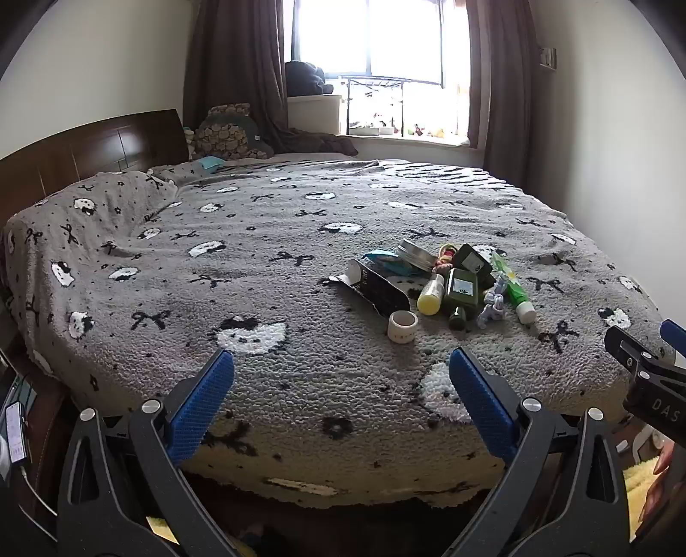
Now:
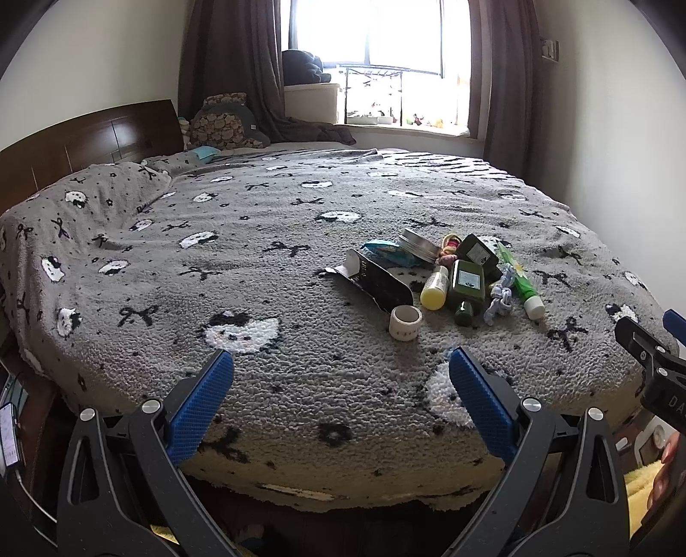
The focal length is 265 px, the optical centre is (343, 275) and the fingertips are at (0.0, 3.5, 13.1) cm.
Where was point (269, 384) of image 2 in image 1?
[277, 382]
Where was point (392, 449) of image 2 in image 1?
[389, 442]
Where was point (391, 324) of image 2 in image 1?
[389, 328]
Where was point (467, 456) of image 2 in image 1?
[460, 449]
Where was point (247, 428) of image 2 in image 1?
[256, 423]
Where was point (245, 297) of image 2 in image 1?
[254, 304]
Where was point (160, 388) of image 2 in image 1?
[174, 386]
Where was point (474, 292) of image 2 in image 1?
[467, 299]
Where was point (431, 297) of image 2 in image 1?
[427, 303]
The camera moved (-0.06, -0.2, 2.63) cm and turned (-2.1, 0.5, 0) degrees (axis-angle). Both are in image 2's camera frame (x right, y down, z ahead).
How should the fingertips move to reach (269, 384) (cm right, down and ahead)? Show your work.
In image 1: (277, 382)
Lens distortion: small
Corrected for the turn = (277, 382) rotated by (2.1, -0.5, 0) degrees = (275, 371)
Shift in y = 371 - 384 = -13 px
Pixels from centre = 371 - 275 = 96 px
Depth = (focal length × move down - pixels from centre × move ahead) / shift = (265 × (-0.2) - 96 × 2.63) / (-13) = (-53 - 252.48) / (-13) = -305.48 / (-13) = 23.5 cm
Right of the camera ≈ -7.2 cm
Down from the camera ≈ 10.6 cm
From the fingertips = (right, down, depth) - fingertips = (-7.2, 10.6, 23.5) - (0.0, 3.5, 13.1) = (-7.2, 7.1, 10.4) cm
Between the fingers? no
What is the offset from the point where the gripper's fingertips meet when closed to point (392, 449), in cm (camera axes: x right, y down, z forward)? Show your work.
In image 1: (389, 442)
Lens distortion: too large to triangulate
Depth by eye ≈ 19.4 cm
Right of the camera ≈ 4.3 cm
Down from the camera ≈ 15.4 cm
From the fingertips = (right, down, depth) - fingertips = (4.3, 15.4, 19.4) - (0.0, 3.5, 13.1) = (4.3, 11.9, 6.3) cm
Between the fingers? no
